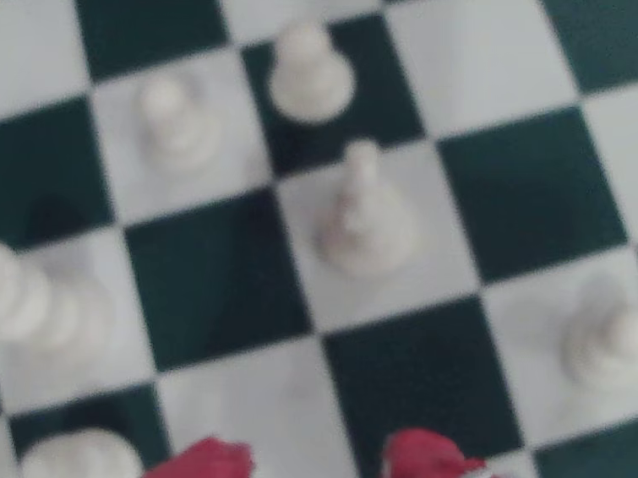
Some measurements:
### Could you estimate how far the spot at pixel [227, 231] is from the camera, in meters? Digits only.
0.237

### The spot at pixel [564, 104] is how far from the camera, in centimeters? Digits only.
23.8

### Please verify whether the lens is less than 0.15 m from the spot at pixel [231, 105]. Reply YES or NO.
NO

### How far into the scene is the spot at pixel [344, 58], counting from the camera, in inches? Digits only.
9.6

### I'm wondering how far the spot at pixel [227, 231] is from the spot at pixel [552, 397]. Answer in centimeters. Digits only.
8.2

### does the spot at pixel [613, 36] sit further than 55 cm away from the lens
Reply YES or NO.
NO

